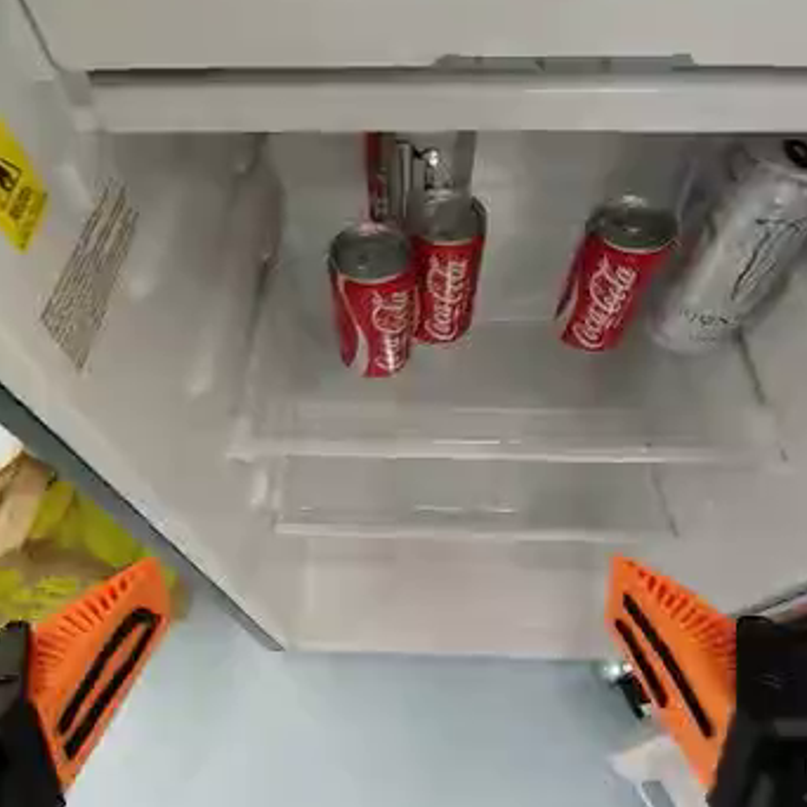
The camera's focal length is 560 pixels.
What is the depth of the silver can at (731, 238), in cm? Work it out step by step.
Real span: about 6.3 cm
Edges: (697, 223), (792, 265)
Apparent span = sqrt((792 - 697)^2 + (265 - 223)^2) = 104 px
Distance = focal length * real span / apparent span = 560 * 6.3 / 104 = 33.9 cm
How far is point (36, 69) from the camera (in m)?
0.179
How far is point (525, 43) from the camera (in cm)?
17.3
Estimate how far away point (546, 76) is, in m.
0.188
